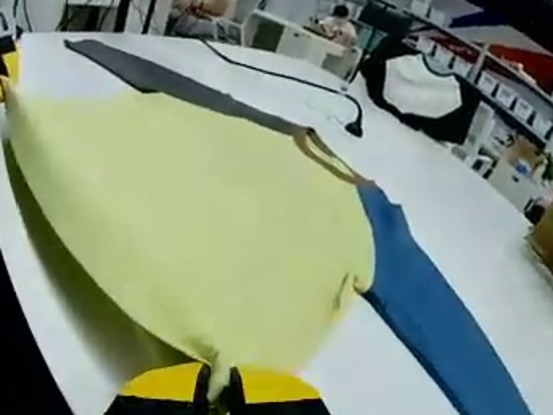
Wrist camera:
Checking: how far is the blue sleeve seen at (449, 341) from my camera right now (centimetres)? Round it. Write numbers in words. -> twenty-seven centimetres
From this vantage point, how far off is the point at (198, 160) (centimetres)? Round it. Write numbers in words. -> thirty-two centimetres
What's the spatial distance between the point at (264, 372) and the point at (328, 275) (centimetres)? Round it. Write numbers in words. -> seventeen centimetres
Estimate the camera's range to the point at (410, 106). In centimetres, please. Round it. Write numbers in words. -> one hundred ten centimetres
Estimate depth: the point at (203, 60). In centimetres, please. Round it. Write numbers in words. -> sixty-eight centimetres
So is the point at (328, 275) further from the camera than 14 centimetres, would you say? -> yes
